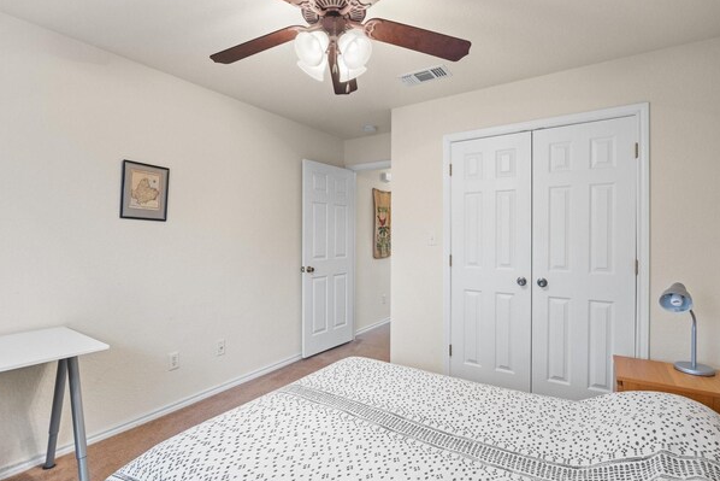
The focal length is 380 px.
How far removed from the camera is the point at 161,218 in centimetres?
268

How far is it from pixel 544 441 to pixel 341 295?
10.4ft

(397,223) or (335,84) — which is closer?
(335,84)

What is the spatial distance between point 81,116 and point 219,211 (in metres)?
1.11

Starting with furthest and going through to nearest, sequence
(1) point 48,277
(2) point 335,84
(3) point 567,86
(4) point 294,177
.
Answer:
(4) point 294,177, (3) point 567,86, (1) point 48,277, (2) point 335,84

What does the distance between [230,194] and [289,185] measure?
72 cm

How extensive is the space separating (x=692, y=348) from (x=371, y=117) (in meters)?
2.91

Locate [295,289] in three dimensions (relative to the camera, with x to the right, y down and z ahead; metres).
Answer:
(-0.66, 0.50, 3.84)

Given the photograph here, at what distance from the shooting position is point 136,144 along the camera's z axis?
2525 millimetres

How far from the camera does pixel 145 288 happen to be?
2.60 meters

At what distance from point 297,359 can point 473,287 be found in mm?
1938

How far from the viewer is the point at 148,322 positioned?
103 inches

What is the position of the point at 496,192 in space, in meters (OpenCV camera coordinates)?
(1.05, -0.37, 2.90)

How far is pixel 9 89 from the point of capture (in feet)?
6.50

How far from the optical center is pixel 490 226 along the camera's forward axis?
2917mm

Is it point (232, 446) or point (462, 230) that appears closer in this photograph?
point (232, 446)

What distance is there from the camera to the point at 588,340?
258 centimetres

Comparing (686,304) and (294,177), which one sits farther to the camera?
(294,177)

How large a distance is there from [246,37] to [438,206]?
6.13 ft

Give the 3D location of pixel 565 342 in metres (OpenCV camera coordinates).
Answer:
(1.43, 0.71, 2.65)

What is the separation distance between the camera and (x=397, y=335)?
3.32 m

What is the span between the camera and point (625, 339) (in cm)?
246

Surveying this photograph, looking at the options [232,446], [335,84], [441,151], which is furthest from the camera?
[441,151]
